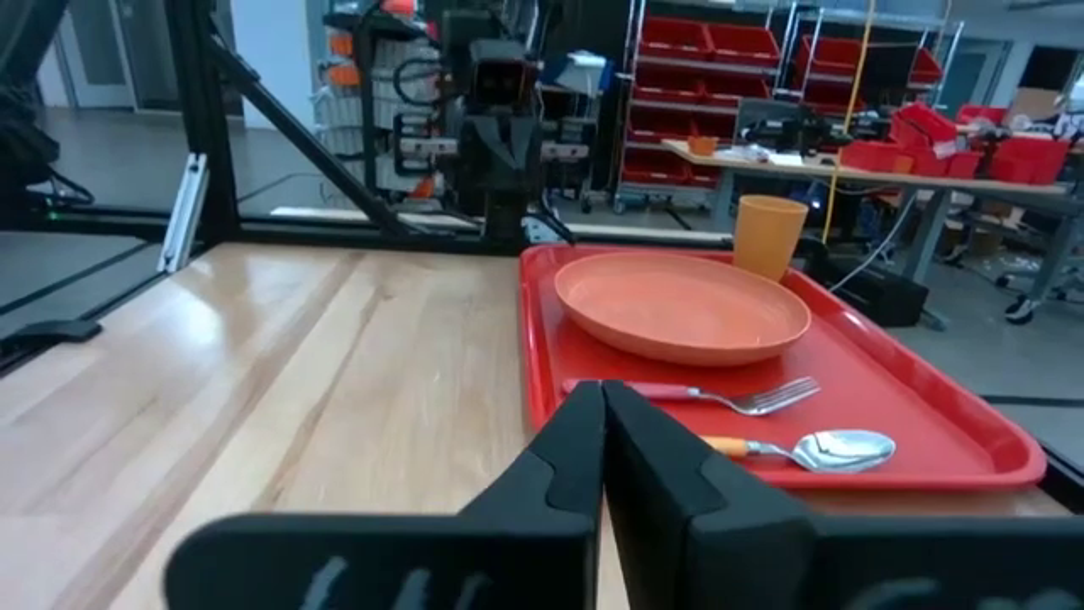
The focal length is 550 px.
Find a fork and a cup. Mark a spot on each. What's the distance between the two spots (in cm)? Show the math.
Fork: at (763, 404), depth ≈ 42.4 cm
Cup: at (769, 214), depth ≈ 62.6 cm
Offset in the image plane ≈ 20.3 cm
Depth offset = 62.6 - 42.4 = 20.2 cm
Total distance = sqrt(offset in the image plane^2 + depth offset^2) = sqrt(20.3^2 + 20.2^2) = 28.6 cm
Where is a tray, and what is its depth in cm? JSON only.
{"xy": [966, 449], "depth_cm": 39.1}
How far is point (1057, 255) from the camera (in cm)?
283.1
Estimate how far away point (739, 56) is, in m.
4.085
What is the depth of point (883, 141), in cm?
275.8
